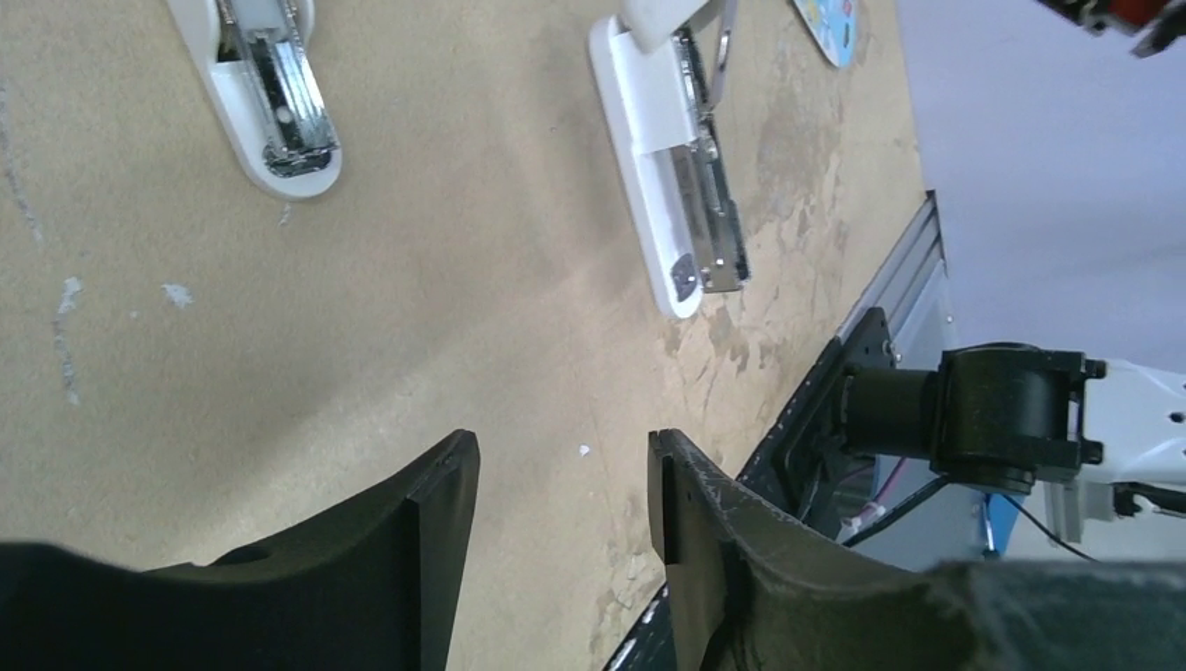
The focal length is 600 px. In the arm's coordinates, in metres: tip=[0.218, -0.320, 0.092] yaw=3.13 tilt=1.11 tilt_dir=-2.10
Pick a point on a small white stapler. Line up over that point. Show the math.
Small white stapler: pixel (660, 97)
Spot straight below the gripper: (407, 422)
Error right in the image ≈ 0.041 m
Error up in the image ≈ 0.102 m
Image right, in the arm's axes = (cos(yaw), sin(yaw)) = (cos(3.13), sin(3.13)) = (-1.000, 0.012)
Image up, in the arm's axes = (-sin(yaw), cos(yaw)) = (-0.012, -1.000)
Move = error right × image right + error up × image up = 0.041 × (-1.000, 0.012) + 0.102 × (-0.012, -1.000) = (-0.042, -0.102) m
Target = tip + move = (0.218, -0.320) + (-0.042, -0.102) = (0.176, -0.422) m
Length of the move = √((-0.042)² + (-0.102)²) = 0.110 m
Lined up before the move (within 0.02 m)? 0.110 ≥ 0.02, so no
